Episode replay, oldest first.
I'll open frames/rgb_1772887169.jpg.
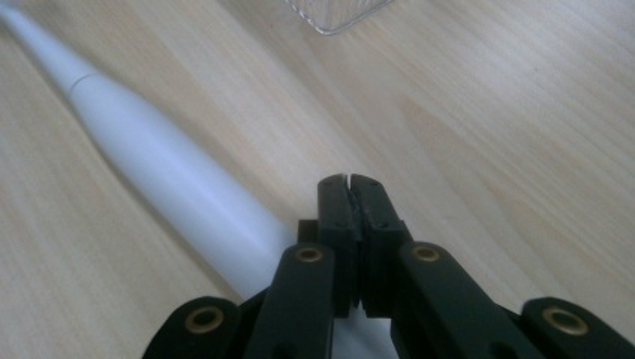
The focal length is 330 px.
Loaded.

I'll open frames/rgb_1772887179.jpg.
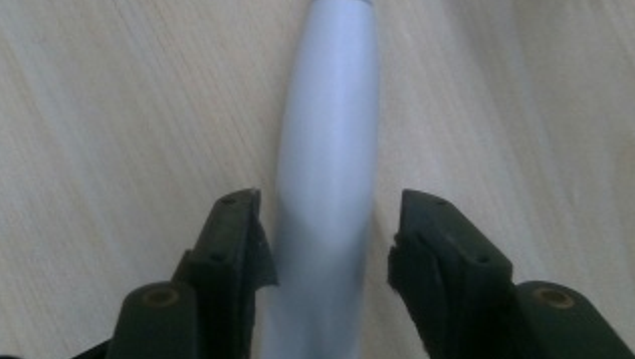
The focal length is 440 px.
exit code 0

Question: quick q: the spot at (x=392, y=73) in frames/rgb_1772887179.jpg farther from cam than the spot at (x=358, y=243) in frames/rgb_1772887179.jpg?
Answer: yes

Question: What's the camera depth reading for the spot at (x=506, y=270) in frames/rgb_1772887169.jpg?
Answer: The distance between the camera and the spot at (x=506, y=270) in frames/rgb_1772887169.jpg comes out to 12.0 centimetres.

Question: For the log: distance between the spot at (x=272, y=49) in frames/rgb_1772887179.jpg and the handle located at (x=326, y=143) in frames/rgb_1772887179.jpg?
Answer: From the spot at (x=272, y=49) in frames/rgb_1772887179.jpg to the handle located at (x=326, y=143) in frames/rgb_1772887179.jpg it is 4.3 centimetres.

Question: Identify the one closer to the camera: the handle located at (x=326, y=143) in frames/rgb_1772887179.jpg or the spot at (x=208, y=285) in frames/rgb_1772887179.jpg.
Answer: Between the handle located at (x=326, y=143) in frames/rgb_1772887179.jpg and the spot at (x=208, y=285) in frames/rgb_1772887179.jpg, the one that comes first in depth is the spot at (x=208, y=285) in frames/rgb_1772887179.jpg.

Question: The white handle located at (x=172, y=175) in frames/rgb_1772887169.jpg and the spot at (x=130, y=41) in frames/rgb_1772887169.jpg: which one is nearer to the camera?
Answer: Looking at the white handle located at (x=172, y=175) in frames/rgb_1772887169.jpg and the spot at (x=130, y=41) in frames/rgb_1772887169.jpg, the camera sits closer to the white handle located at (x=172, y=175) in frames/rgb_1772887169.jpg.

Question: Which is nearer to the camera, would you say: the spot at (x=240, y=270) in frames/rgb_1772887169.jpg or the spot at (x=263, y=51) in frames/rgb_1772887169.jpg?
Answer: Of the spot at (x=240, y=270) in frames/rgb_1772887169.jpg and the spot at (x=263, y=51) in frames/rgb_1772887169.jpg, the one in front from the camera's view is the spot at (x=240, y=270) in frames/rgb_1772887169.jpg.

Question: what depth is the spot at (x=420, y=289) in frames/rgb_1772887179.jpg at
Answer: The spot at (x=420, y=289) in frames/rgb_1772887179.jpg sits 8.5 centimetres from the camera.

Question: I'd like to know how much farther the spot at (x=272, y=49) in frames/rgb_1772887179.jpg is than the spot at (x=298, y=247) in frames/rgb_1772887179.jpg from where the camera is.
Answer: The front-to-back separation from the spot at (x=298, y=247) in frames/rgb_1772887179.jpg back to the spot at (x=272, y=49) in frames/rgb_1772887179.jpg is 2.9 centimetres.

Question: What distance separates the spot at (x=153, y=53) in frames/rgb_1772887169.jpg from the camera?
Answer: The distance from the camera to the spot at (x=153, y=53) in frames/rgb_1772887169.jpg is 14.5 centimetres.

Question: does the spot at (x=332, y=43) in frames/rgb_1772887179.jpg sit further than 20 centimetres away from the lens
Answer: no

